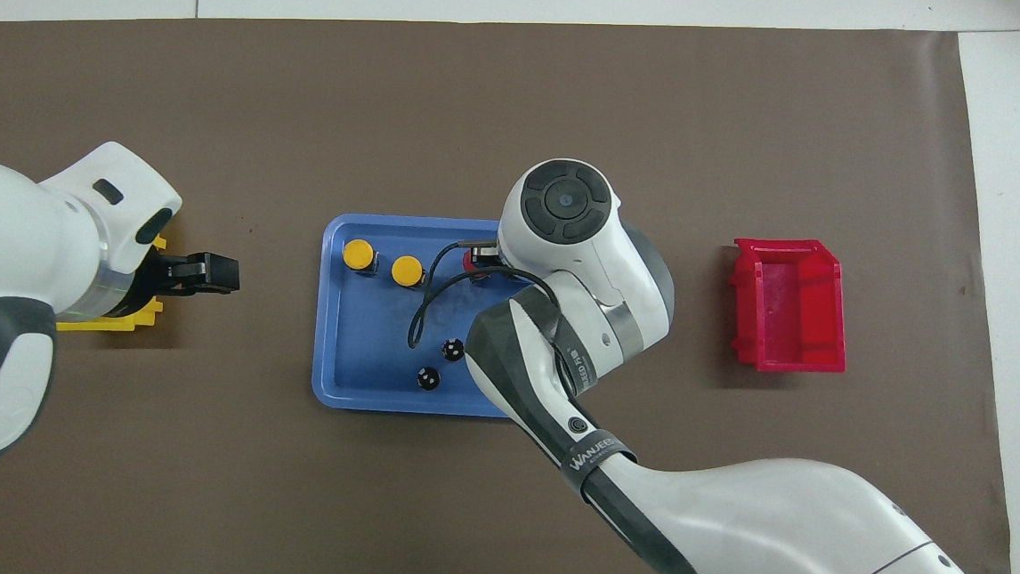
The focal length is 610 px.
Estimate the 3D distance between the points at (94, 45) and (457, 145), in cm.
55.2
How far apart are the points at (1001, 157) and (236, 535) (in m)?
1.201
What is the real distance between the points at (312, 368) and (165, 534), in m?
0.292
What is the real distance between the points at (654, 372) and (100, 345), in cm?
76.8
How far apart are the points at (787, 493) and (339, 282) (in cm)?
61.6
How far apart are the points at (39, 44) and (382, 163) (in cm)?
53.6
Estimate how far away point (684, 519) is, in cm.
37.8
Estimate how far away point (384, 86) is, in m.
0.889
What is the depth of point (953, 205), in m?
0.876
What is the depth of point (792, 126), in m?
0.881
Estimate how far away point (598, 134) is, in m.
0.883
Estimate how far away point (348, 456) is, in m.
0.832
